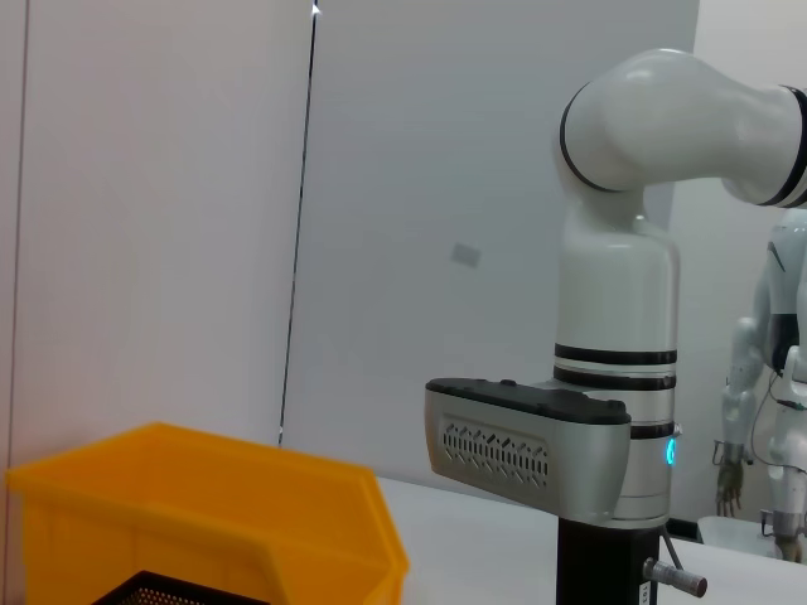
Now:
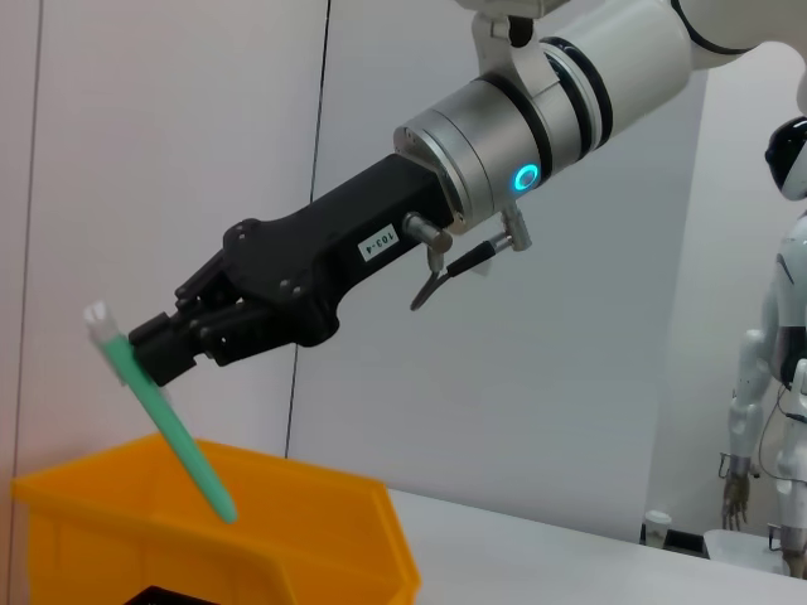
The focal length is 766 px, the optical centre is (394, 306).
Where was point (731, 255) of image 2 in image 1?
[724, 243]
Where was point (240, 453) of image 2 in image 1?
[231, 442]
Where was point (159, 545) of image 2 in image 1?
[150, 531]
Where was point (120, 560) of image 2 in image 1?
[113, 547]
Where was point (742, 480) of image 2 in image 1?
[735, 467]
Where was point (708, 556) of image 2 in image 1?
[703, 542]
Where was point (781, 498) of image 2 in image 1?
[773, 484]
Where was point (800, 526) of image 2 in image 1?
[792, 511]
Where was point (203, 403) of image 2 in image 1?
[196, 395]
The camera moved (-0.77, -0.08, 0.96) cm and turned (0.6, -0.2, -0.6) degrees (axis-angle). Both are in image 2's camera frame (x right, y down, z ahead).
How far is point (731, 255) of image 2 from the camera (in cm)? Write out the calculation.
Match in image 1: (724, 243)
Lens distortion: small
With the camera's turn undone = (724, 243) rotated by (-0.6, 0.2, 0.6) degrees = (728, 254)
Parallax in x = 728 − 731 = -3 px, too small to triangulate
Depth by eye ≈ 243.4 cm
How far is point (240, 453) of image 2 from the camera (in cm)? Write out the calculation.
Match in image 1: (231, 442)
Lens distortion: small
With the camera's turn undone = (231, 442) rotated by (-0.6, 0.2, 0.6) degrees = (232, 448)
Parallax in x = 232 − 240 = -8 px, too small to triangulate
Depth by eye ≈ 54.9 cm
